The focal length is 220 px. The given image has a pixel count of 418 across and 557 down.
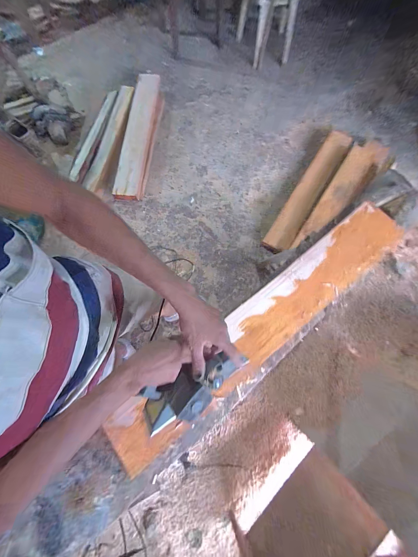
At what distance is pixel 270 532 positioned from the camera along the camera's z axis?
3.211 ft

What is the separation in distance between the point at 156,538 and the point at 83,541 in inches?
30.15

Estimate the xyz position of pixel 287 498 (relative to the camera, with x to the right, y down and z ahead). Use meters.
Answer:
(0.357, 1.003, 1.027)

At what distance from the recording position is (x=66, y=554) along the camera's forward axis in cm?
58.0

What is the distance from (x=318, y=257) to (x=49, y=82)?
2367mm

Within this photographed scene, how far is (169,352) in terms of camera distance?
1.510 feet

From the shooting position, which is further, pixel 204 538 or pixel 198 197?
pixel 198 197

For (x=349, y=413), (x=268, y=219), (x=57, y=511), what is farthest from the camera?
(x=268, y=219)

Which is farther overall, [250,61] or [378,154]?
[250,61]

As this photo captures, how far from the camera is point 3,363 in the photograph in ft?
0.818

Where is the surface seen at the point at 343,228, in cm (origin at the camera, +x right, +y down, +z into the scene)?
(45.1, -16.8, 75.5)

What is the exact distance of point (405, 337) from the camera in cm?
128.7

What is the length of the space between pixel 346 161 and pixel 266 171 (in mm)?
589

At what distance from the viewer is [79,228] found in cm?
36.6

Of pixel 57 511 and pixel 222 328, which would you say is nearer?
pixel 222 328

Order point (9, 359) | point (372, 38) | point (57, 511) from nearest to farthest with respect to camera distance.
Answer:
point (9, 359), point (57, 511), point (372, 38)

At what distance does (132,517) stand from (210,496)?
1.296 ft

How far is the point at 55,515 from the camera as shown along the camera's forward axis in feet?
1.958

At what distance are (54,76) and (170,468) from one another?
282.7cm

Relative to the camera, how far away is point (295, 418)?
3.647 feet

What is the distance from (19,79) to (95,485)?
8.145 ft

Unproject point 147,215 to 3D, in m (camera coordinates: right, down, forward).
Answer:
(-0.424, -0.431, 1.540)

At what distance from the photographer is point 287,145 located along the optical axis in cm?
173.1
